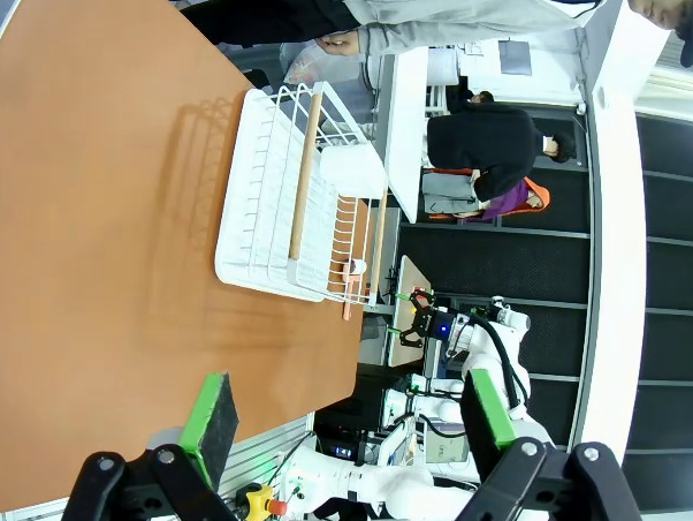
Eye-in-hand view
Q: Who is nearer to the camera, the spot at pixel x=78, y=368 or the spot at pixel x=616, y=262? Format: JSON
A: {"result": "spot at pixel x=78, y=368"}
Q: How much further from the lens than the spot at pixel x=595, y=431 is the spot at pixel x=549, y=110? Measure in m. A rough figure will do. Format: JSON
A: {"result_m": 0.9}
Q: Checking: how far is the spot at pixel x=76, y=370 from my camera right now? Measure in m. A rough figure will do. Format: JSON
A: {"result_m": 0.3}
Q: Which lies at a shorter distance from the camera: the spot at pixel x=17, y=113 or the spot at pixel x=627, y=225? Format: JSON
A: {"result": "spot at pixel x=17, y=113"}
Q: Distance, the spot at pixel x=17, y=113 to the spot at pixel x=627, y=225? Measure in m. A rough figure will do. Format: JSON
A: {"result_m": 4.7}
